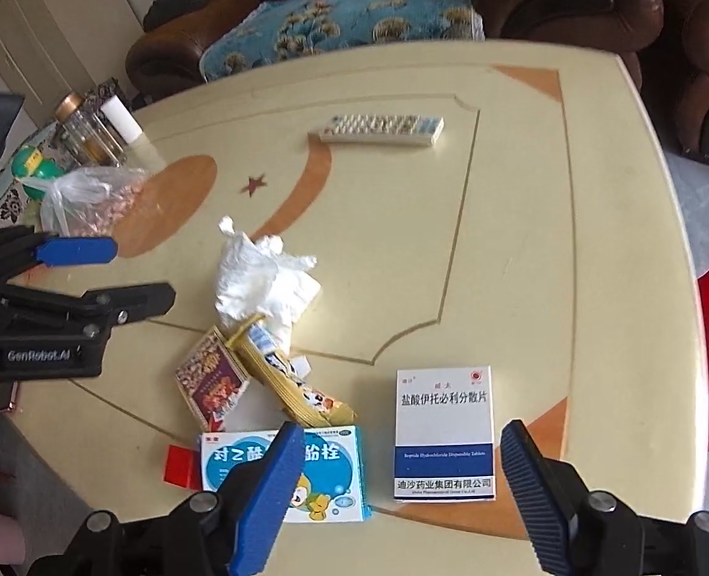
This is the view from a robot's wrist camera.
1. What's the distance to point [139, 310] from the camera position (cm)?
16.5 cm
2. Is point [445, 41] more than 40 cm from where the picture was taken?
yep
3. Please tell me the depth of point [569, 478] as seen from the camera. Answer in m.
0.072 m
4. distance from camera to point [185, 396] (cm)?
28.5 cm
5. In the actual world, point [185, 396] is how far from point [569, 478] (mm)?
290 mm
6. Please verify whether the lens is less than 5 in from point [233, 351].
nope
